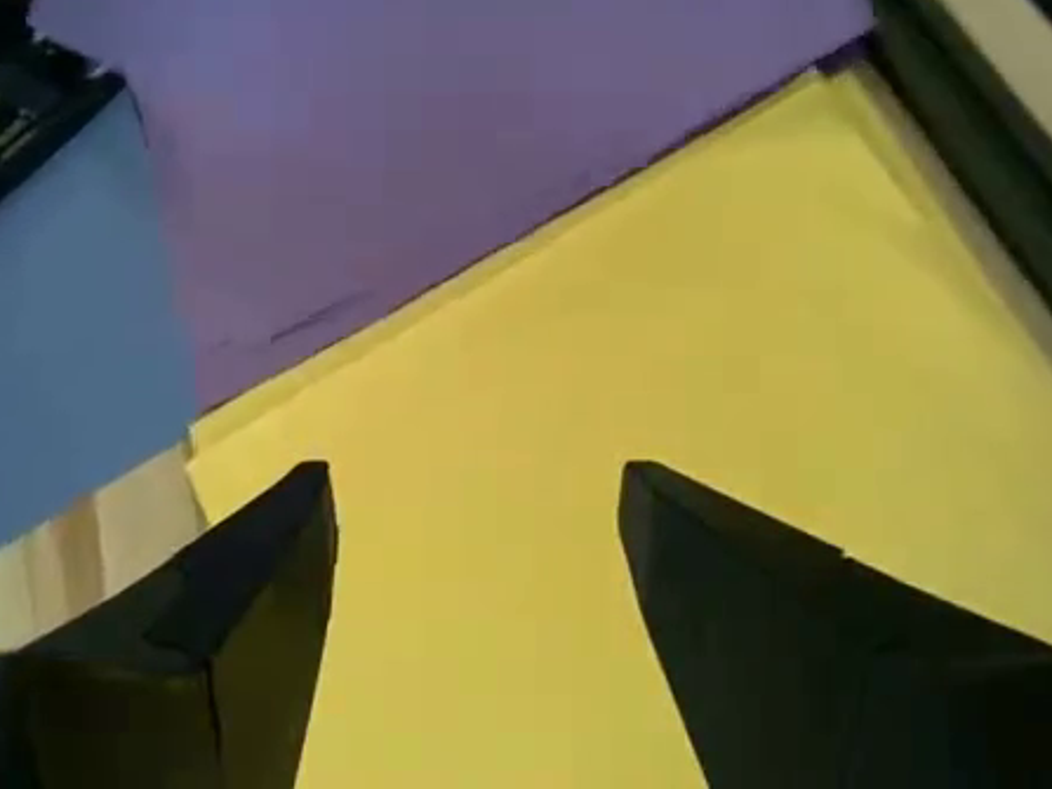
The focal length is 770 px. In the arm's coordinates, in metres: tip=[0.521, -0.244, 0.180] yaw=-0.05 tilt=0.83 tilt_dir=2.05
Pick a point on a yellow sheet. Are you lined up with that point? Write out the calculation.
Yellow sheet: at (747, 328)
Spot straight below the gripper: (696, 571)
Error right in the image ≈ 0.026 m
Error up in the image ≈ 0.078 m
Image right, in the arm's axes = (cos(yaw), sin(yaw)) = (cos(-0.05), sin(-0.05)) = (0.999, -0.050)
Image up, in the arm's axes = (-sin(yaw), cos(yaw)) = (0.050, 0.999)
Move = error right * image right + error up * image up = 0.026 * (0.999, -0.050) + 0.078 * (0.050, 0.999) = (0.030, 0.077) m
Goal = tip + move = (0.521, -0.244) + (0.030, 0.077) = (0.551, -0.167) m
Distance to move = sqrt(0.030^2 + 0.077^2) = 0.083 m
Lined up (within 0.02 m)? 0.083 >= 0.02, so no
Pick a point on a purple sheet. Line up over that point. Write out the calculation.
Purple sheet: at (403, 90)
Spot straight below the gripper: (696, 571)
Error right in the image ≈ -0.104 m
Error up in the image ≈ 0.220 m
Image right, in the arm's axes = (cos(yaw), sin(yaw)) = (cos(-0.05), sin(-0.05)) = (0.999, -0.050)
Image up, in the arm's axes = (-sin(yaw), cos(yaw)) = (0.050, 0.999)
Move = error right * image right + error up * image up = -0.104 * (0.999, -0.050) + 0.220 * (0.050, 0.999) = (-0.093, 0.225) m
Goal = tip + move = (0.521, -0.244) + (-0.093, 0.225) = (0.428, -0.019) m
Distance to move = sqrt((-0.093)^2 + 0.225^2) = 0.243 m
Already lined up (within 0.02 m)? 0.243 >= 0.02, so no
